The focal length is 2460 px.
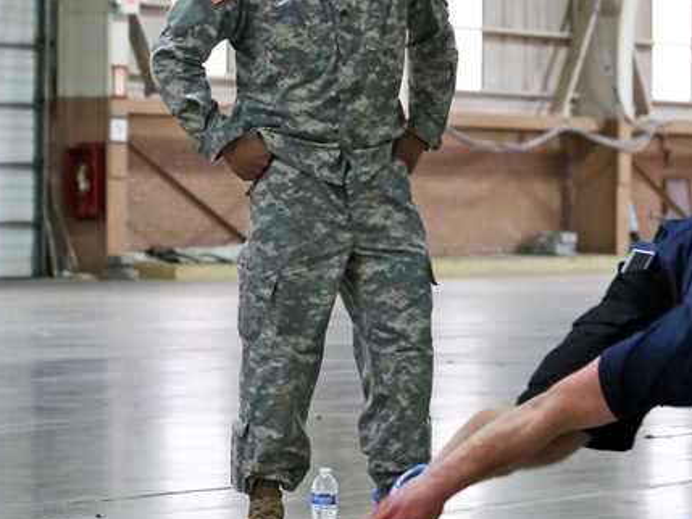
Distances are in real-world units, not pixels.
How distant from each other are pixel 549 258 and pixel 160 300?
12.4m

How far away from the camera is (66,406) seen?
1156 centimetres

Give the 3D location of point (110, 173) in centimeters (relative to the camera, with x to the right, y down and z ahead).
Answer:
(-289, -106, 3040)

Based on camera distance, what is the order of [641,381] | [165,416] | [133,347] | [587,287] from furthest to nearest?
[587,287] → [133,347] → [165,416] → [641,381]

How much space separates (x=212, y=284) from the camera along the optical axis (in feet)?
95.8

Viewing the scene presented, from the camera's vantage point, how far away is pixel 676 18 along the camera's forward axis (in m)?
39.8

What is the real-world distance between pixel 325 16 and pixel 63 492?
2279mm

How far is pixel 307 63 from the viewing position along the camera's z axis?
651 centimetres

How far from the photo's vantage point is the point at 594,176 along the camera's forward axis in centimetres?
3777

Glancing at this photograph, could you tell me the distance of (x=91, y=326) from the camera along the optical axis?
62.8 feet

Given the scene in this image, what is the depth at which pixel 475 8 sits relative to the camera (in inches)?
1406

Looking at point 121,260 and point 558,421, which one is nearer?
point 558,421

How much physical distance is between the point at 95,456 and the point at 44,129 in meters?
22.2

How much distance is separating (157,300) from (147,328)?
206 inches

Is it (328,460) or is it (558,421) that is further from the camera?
(328,460)

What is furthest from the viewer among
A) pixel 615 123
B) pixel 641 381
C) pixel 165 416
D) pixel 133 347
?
pixel 615 123

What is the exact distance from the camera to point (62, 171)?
1221 inches

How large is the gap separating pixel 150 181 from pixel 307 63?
25.5 metres

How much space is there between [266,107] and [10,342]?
10632 mm

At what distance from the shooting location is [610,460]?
366 inches

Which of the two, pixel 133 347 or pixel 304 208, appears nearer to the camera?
pixel 304 208

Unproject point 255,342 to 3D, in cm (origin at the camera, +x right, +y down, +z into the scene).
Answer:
(-24, 22, 651)

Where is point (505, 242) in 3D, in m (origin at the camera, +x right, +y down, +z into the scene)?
(2.41, -0.26, 37.09)
